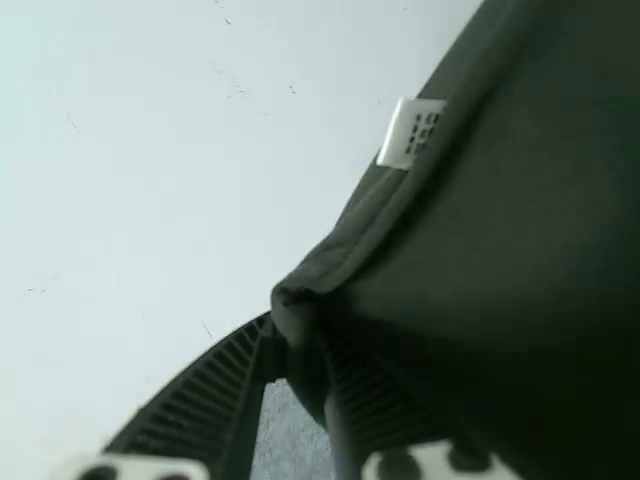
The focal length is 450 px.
### Work out how far pixel (51, 273) is from the camera's viewpoint. Roughly is fine.
Depth: 0.30 metres.

### Could you work out the distance between pixel (83, 212) and pixel (117, 243)? Roughly is fine.
Estimated: 0.03 metres.

### the camera and pixel (185, 445) less than 0.1 metres apart? Yes or no?
yes

### depth from camera for pixel (175, 130)
Roughly is fine.
It's 0.27 metres away.

### How far from the camera would you say pixel (35, 196) is? Roughly is fine.
Roughly 0.28 metres from the viewpoint.

### Pixel (232, 54) — depth? Roughly is fine.
Roughly 0.26 metres.

### I want to know how far pixel (51, 273) is from pixel (185, 445). Roughly is fine.
roughly 0.26 metres

### If I'm looking through this camera, how far away is pixel (117, 243)? Roughly is fine.
Close to 0.29 metres.

